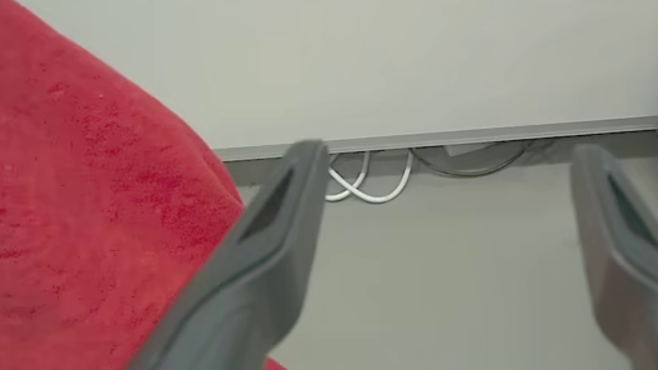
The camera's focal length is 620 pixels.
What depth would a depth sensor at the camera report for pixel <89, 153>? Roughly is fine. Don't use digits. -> Eighteen centimetres.
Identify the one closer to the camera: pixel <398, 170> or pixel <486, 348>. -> Pixel <486, 348>.
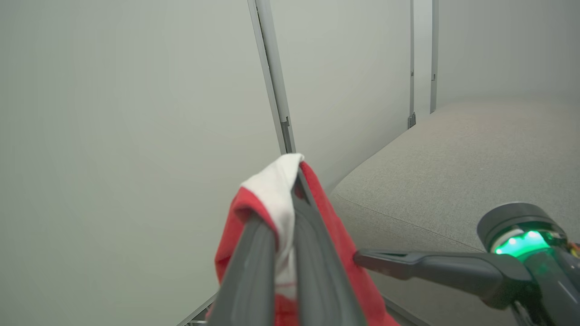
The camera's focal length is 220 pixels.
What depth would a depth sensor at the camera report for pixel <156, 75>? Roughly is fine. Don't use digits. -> Forty-nine centimetres.
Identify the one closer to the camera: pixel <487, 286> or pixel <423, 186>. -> Pixel <487, 286>.
